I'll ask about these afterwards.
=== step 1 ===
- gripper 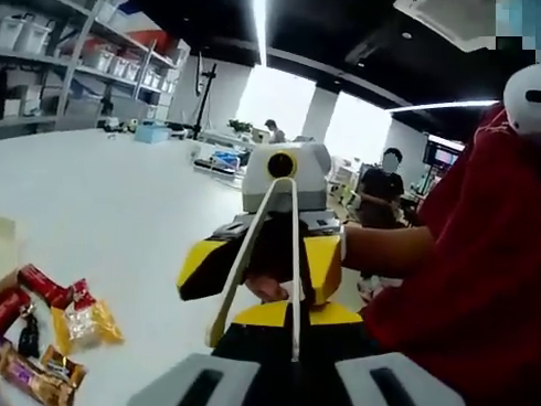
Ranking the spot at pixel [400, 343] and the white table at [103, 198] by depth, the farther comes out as the white table at [103, 198].
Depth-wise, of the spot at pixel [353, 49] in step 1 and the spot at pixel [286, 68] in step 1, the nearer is the spot at pixel [353, 49] in step 1.
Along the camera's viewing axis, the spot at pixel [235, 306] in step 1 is 0.3m out.
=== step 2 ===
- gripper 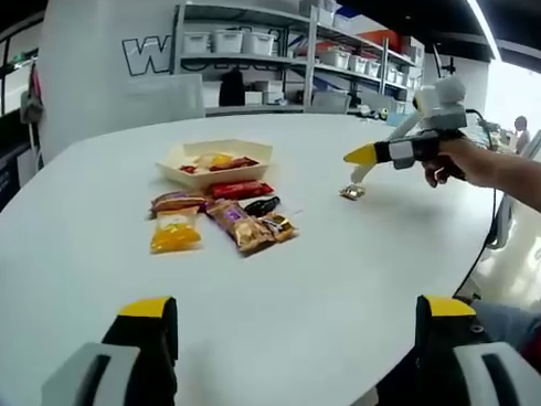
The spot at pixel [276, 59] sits 2.1m from the camera.
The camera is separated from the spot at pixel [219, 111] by 2.2m.
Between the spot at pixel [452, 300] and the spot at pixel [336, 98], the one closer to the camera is the spot at pixel [452, 300].
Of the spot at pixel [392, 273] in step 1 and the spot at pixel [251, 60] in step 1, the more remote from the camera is the spot at pixel [251, 60] in step 1.
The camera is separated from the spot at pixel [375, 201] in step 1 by 2.2m.
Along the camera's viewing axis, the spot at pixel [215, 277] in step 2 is 0.2m out.
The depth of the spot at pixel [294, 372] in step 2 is 0.1m.
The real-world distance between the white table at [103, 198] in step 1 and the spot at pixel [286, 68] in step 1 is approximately 5.4m.
